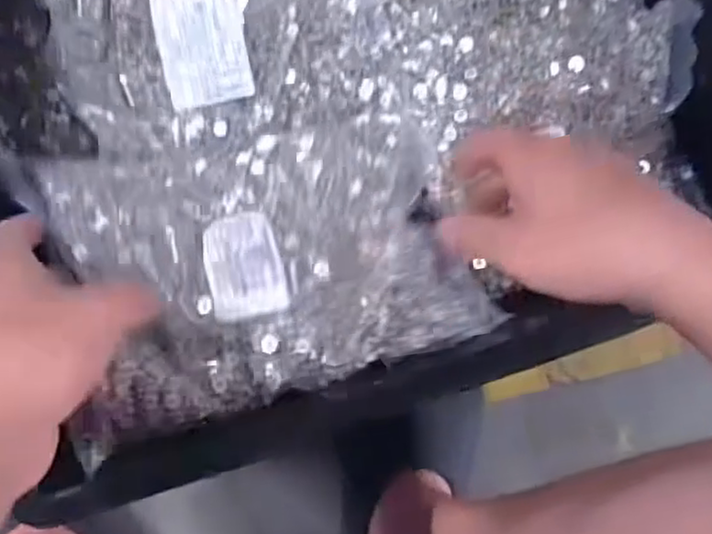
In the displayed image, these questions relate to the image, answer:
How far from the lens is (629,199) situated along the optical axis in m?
0.291

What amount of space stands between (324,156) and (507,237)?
0.424 ft

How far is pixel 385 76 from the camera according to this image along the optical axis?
45.2 centimetres

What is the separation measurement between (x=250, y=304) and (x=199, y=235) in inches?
2.06

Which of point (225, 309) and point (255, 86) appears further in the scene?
point (255, 86)

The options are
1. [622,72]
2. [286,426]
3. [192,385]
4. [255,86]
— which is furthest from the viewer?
[286,426]

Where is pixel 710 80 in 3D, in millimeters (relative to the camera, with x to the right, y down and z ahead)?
(224, -118, 460)

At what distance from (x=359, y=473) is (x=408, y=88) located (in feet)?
1.231

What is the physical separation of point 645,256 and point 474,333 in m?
0.135

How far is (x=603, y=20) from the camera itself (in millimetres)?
462

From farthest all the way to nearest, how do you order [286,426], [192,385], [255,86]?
[286,426]
[255,86]
[192,385]

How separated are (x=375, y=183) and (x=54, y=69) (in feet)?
0.683

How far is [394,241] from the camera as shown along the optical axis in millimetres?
407

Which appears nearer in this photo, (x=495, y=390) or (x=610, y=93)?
(x=610, y=93)

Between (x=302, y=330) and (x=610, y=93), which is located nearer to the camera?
(x=302, y=330)

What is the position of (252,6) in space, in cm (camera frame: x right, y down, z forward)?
(-6.2, -15.7, 42.3)

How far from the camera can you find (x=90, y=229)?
1.194ft

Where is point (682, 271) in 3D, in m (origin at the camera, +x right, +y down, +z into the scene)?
(0.125, 0.002, 0.278)

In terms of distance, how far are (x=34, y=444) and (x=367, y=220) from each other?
0.715 feet

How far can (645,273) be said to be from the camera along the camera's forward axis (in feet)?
0.946

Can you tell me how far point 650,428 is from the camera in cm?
71.7

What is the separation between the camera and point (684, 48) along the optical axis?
457 millimetres

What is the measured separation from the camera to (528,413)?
64.3cm
